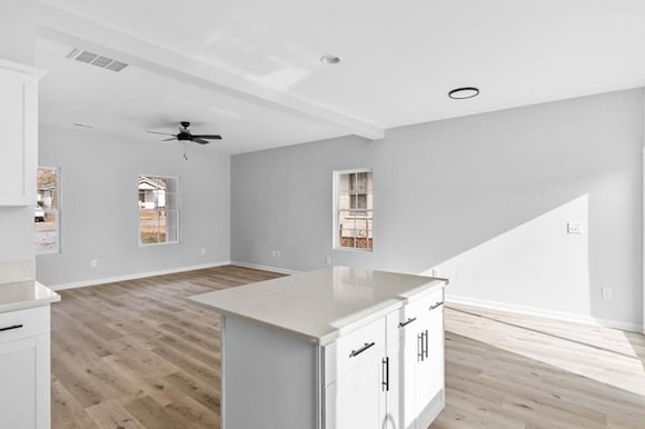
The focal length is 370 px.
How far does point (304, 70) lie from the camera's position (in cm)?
340

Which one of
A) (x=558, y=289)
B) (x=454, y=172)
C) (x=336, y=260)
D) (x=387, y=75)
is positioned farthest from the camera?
(x=336, y=260)

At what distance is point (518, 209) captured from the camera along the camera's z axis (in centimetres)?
453

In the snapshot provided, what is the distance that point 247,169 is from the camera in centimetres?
799

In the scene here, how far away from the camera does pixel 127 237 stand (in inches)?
265

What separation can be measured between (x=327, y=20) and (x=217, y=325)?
10.6ft

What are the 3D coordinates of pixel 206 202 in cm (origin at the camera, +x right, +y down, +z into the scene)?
(-251, -26, 797)

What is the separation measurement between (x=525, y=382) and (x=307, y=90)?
3.35 m

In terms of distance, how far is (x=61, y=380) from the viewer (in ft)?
9.38

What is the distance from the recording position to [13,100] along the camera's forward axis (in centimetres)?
203

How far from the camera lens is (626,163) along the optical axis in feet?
12.6

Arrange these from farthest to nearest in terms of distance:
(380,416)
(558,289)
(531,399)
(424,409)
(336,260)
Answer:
(336,260) → (558,289) → (531,399) → (424,409) → (380,416)

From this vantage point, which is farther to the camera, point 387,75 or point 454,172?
point 454,172

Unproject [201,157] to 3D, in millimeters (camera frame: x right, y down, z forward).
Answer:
(-2579, -1229, 7879)

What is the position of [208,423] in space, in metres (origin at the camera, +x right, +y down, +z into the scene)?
(-0.70, 1.28, 2.29)

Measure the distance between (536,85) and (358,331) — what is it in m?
3.52

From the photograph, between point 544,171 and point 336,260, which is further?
point 336,260

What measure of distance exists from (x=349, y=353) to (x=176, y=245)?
22.1ft

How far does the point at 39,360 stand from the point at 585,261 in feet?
16.1

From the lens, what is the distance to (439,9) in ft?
7.70

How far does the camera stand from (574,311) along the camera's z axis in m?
4.18

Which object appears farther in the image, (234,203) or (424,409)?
(234,203)

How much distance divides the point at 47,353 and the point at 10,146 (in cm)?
114
